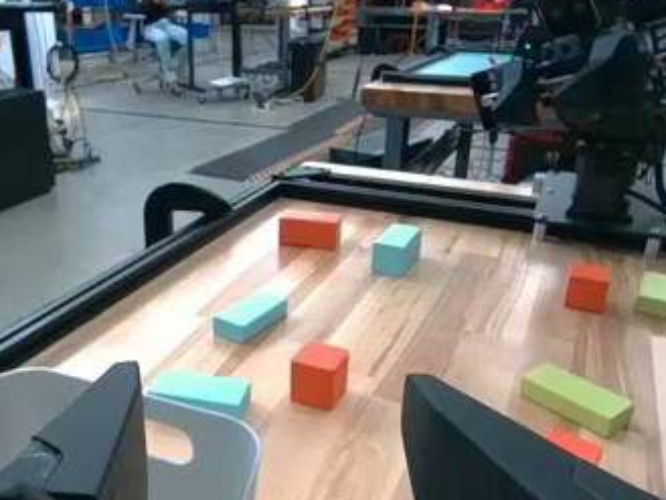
distance from camera to the point at [468, 264] (metres):
0.66
the point at [337, 181] depth (from camera) (metres):
0.87
viewer distance to the point at [160, 59] (metres):
5.10
closer one (the point at [65, 276], the point at [264, 96]):
point at [65, 276]
range to the point at [84, 185] (metres):
3.61
Euclidean the point at [84, 185]–the point at [337, 181] (metres):
3.10
measured depth of the point at [53, 197] (metres):
3.41
